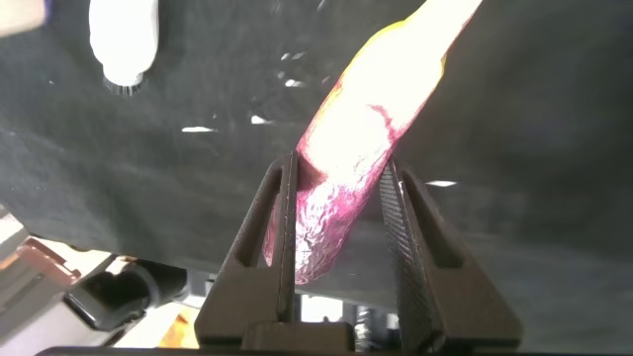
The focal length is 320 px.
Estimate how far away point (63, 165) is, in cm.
38.5
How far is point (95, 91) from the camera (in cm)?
29.1
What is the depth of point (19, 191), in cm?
47.3
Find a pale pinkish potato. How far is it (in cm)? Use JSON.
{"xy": [372, 105], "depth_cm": 10.6}
